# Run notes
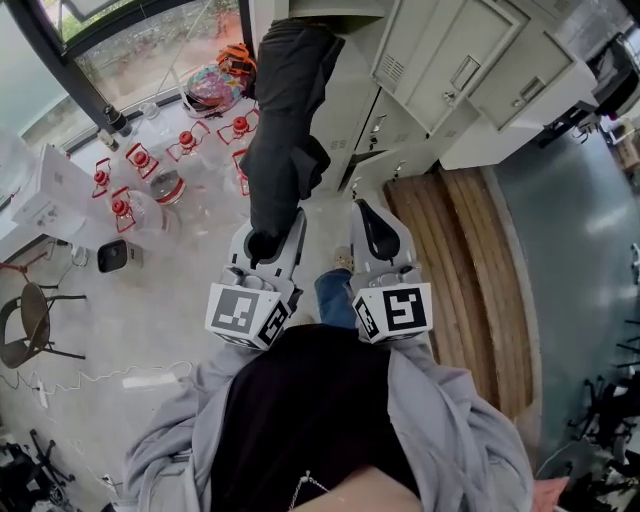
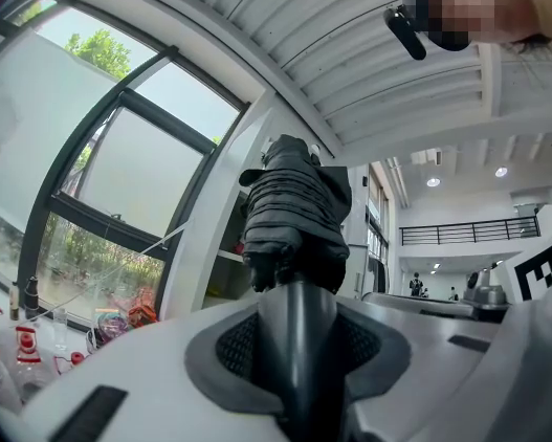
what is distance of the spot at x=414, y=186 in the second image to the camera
Its depth is about 4.76m.
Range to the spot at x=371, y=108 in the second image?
Roughly 1.28m from the viewpoint.
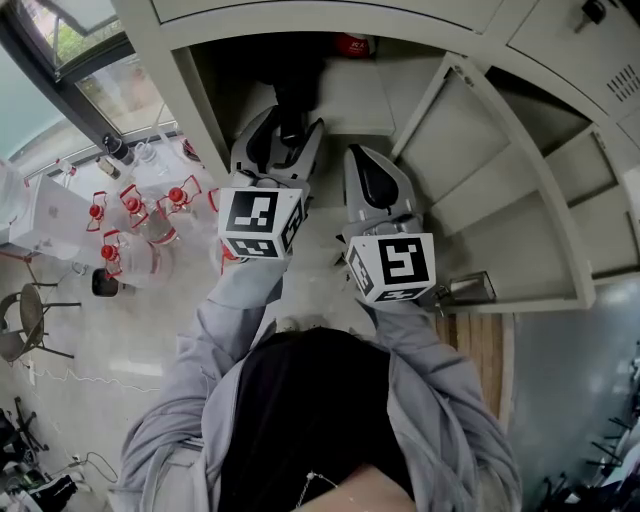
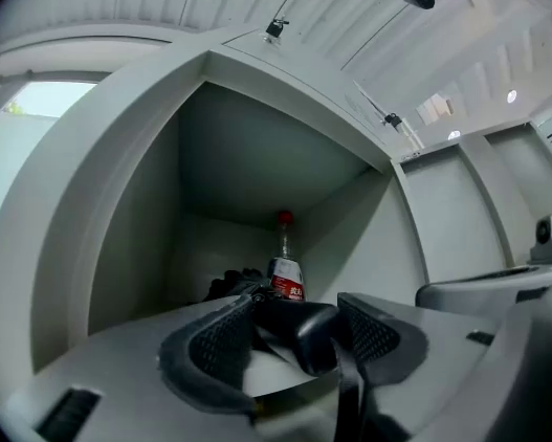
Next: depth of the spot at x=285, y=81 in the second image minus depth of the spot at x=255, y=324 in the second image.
Looks like 1.14m.
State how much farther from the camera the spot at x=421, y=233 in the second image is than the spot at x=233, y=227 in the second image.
Close to 3.58m.
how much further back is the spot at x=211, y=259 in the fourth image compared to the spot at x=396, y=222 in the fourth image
By about 0.22m.
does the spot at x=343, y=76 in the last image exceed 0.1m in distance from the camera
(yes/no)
yes
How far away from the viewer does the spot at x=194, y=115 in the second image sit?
It's 1.12m away.
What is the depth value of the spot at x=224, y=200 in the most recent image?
The camera is 0.35m from the spot at x=224, y=200 in the most recent image.
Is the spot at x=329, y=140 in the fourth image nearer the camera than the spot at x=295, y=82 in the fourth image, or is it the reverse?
It's the spot at x=295, y=82 in the fourth image.
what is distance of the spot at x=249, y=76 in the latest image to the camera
Approximately 0.11m.
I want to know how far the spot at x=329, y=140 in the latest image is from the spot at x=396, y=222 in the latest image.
About 0.15m, straight-line.
